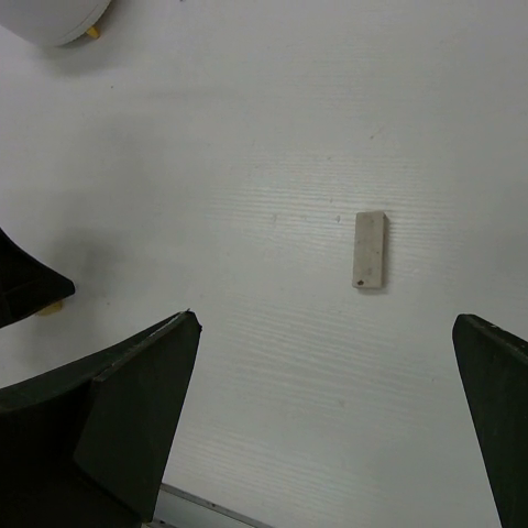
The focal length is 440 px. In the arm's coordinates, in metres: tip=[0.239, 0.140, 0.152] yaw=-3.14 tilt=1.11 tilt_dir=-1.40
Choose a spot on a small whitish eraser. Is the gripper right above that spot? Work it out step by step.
Small whitish eraser: at (369, 244)
Going straight down, the gripper lands at: (399, 342)
Error right in the image ≈ -0.017 m
Error up in the image ≈ 0.067 m
Image right, in the arm's axes = (cos(yaw), sin(yaw)) = (cos(-3.14), sin(-3.14)) = (-1.000, -0.002)
Image up, in the arm's axes = (-sin(yaw), cos(yaw)) = (0.002, -1.000)
Move = error right × image right + error up × image up = -0.017 × (-1.000, -0.002) + 0.067 × (0.002, -1.000) = (0.017, -0.067) m
New position = tip + move = (0.239, 0.140) + (0.017, -0.067) = (0.256, 0.073) m
Length of the move = √(0.017² + (-0.067)²) = 0.069 m
Lined up (within 0.02 m)? 0.069 ≥ 0.02, so no
